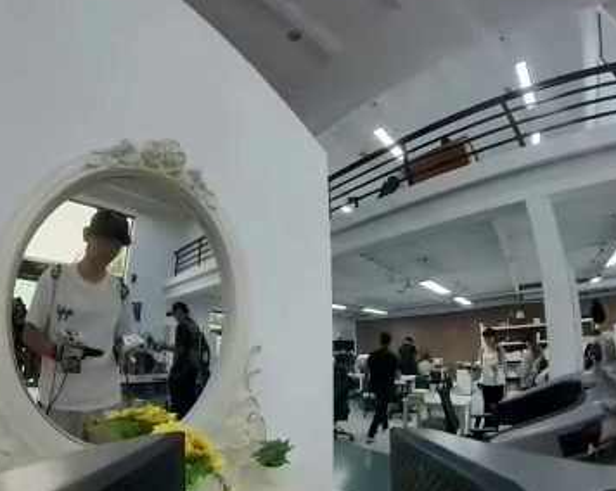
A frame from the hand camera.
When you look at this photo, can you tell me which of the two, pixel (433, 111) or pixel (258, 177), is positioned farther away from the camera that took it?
Pixel (433, 111).

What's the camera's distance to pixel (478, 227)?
280.9cm.

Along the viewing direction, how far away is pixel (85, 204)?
42.2cm.

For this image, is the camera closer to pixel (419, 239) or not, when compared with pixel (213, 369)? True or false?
False.

